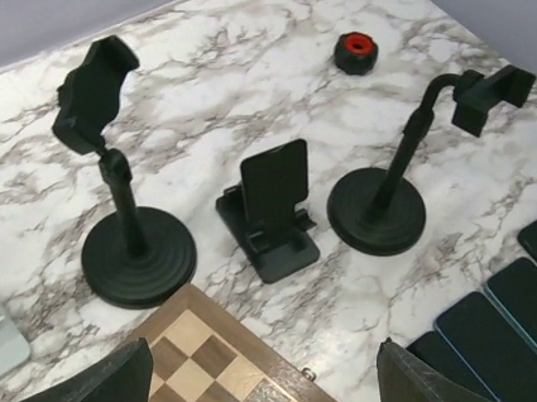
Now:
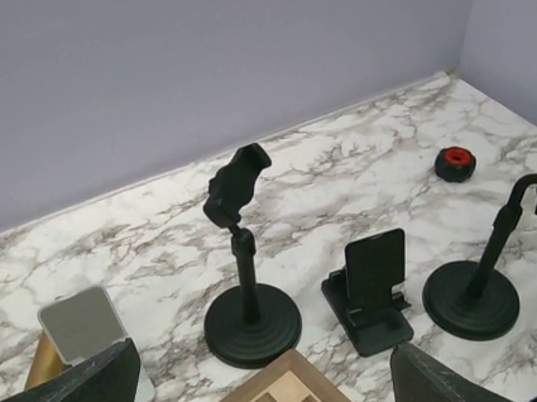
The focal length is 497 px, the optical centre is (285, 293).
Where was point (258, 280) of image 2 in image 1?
[140, 205]
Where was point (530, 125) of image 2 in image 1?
[432, 6]
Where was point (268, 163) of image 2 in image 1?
[135, 64]
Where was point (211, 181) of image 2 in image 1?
[61, 89]
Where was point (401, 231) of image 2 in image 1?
[302, 142]
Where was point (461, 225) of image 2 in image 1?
[365, 126]
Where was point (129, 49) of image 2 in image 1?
out of view
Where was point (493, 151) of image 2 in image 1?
[395, 37]
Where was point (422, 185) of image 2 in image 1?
[321, 78]
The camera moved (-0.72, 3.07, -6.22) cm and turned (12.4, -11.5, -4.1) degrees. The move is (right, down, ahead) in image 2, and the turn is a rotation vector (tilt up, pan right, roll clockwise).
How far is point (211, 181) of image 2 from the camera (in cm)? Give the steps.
In image 1: (61, 89)
Lens distortion: small
Without the rotation = (61, 89) rotated by (-12.4, 11.5, 4.1) degrees = (192, 205)
Parallax in y = 205 - 181 = 24 px
Pixels from centre = 205 - 293 = -88 px
Depth = (focal length * move down - pixels from centre * move ahead) / parallax = (497 * 3.07 - (-88) * (-6.22)) / 24 = (1525.79 - 547.36) / 24 = 978.43 / 24 = 40.8 cm
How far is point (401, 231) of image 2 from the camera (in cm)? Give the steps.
In image 1: (302, 142)
Lens distortion: small
Without the rotation = (302, 142) rotated by (-12.4, 11.5, 4.1) degrees = (408, 257)
Parallax in y = 257 - 231 = 26 px
Pixels from centre = 257 - 293 = -36 px
Depth = (focal length * move down - pixels from centre * move ahead) / parallax = (497 * 3.07 - (-36) * (-6.22)) / 26 = (1525.79 - 223.92) / 26 = 1301.87 / 26 = 50.1 cm
